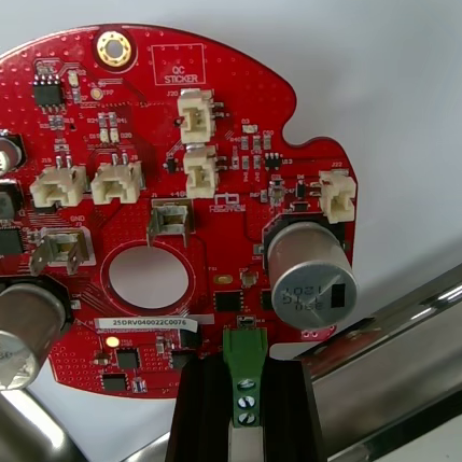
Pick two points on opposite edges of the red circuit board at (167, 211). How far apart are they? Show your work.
True size ≈ 6.7 cm
Edge pixels: (19, 211), (319, 211)
Apparent size = 319 - 19 = 300 px
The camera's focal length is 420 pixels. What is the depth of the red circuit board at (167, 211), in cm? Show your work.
Depth = focal length · true size / apparent size = 420 · 6.7 / 300 = 9.4 cm
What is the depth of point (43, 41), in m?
0.079
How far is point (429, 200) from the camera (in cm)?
13.1
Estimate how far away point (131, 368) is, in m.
0.111
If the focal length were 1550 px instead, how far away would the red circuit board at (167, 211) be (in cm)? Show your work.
Depth = focal length · true size / apparent size = 1550 · 6.7 / 300 = 34.6 cm
